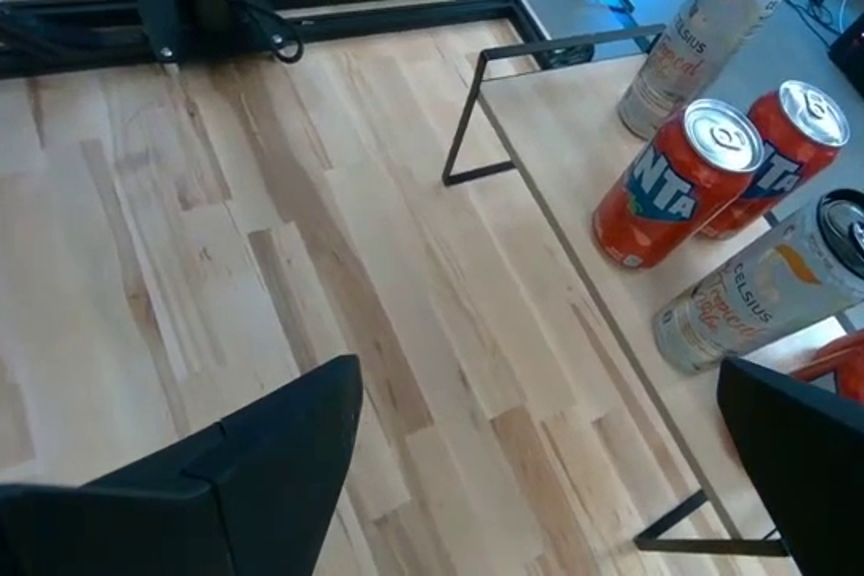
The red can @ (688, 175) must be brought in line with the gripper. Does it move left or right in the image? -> left
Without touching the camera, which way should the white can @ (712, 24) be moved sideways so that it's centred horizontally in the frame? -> left
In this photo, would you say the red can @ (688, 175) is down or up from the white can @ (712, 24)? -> down
